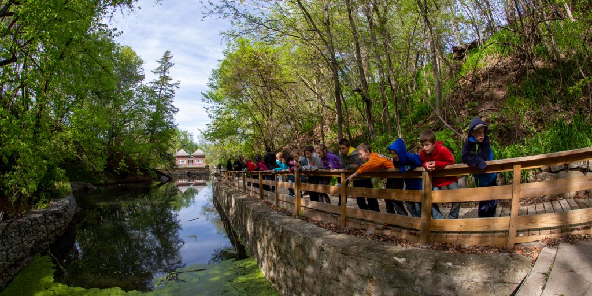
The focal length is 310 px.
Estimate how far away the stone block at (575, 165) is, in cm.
509.0
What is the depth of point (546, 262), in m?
2.365
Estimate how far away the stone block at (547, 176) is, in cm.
546.1
